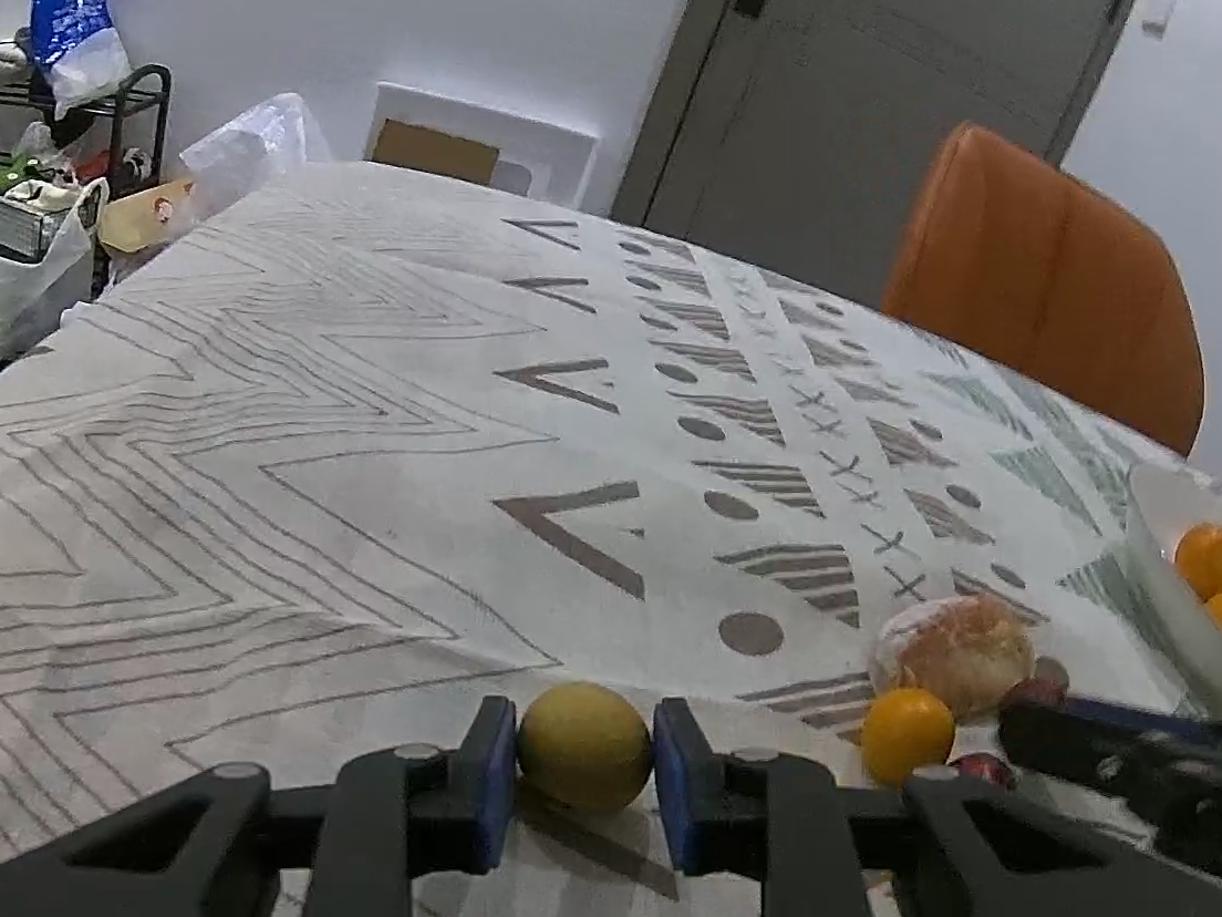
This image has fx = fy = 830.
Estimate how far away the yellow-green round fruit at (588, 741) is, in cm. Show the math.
Physical size ≈ 2.1 cm
Edge pixels: (559, 800), (613, 692)
Size in pixels = √((613 − 559)² + (800 − 692)²) = 121 px
Distance from the camera = focal length × physical size / size in pixels = 830 × 2.1 / 121 = 14.4 cm
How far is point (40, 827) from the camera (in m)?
0.115
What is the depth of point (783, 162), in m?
1.537
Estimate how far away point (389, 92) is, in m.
1.422
